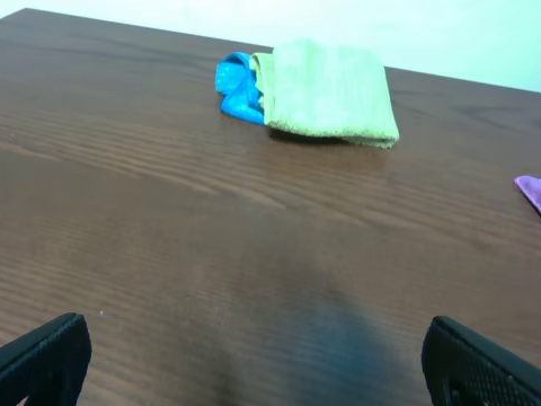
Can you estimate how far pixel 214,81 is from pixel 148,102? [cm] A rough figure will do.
10

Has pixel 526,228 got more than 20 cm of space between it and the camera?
yes

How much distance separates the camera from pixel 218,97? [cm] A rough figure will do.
46

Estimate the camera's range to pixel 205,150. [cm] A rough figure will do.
38

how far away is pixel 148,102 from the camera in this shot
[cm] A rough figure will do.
43

